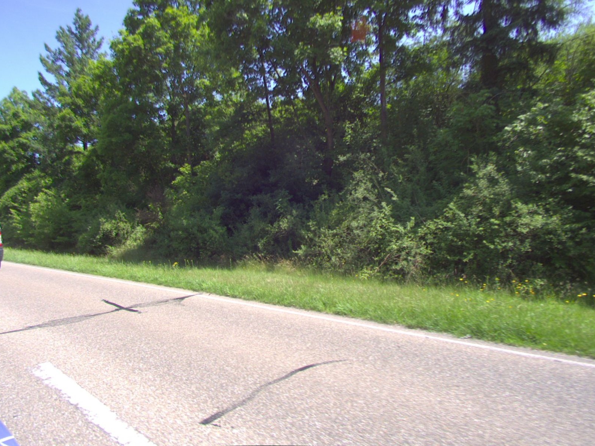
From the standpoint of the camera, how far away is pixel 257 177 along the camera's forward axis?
628 inches

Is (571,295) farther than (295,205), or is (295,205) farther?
(295,205)

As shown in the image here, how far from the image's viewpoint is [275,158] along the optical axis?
53.9 feet

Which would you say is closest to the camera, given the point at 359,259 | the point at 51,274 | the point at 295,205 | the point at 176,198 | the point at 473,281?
the point at 473,281

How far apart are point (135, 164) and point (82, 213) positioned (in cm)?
519

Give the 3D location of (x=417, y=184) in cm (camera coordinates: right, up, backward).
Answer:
(349, 109, -1120)

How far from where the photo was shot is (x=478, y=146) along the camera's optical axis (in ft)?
41.4

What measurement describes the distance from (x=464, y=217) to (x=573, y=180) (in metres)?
2.76

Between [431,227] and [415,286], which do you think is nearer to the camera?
[415,286]

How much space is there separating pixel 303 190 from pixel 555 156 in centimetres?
849

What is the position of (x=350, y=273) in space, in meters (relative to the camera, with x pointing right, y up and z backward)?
(1.46, -1.38, -10.51)

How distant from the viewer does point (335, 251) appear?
11.6 metres

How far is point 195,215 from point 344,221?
784 centimetres

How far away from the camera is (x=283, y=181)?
14.8 m

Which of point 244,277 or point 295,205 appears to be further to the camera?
point 295,205

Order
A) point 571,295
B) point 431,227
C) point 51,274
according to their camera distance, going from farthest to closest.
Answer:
point 51,274, point 431,227, point 571,295

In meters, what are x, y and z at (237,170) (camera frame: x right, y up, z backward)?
(-2.90, 2.46, -17.66)

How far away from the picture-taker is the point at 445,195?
11889 mm

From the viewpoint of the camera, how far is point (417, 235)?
9.81 m

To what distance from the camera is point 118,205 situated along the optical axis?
22.2m

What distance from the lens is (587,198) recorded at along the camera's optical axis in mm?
8705

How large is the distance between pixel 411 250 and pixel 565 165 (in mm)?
3910

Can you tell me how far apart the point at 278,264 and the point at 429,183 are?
5423 millimetres
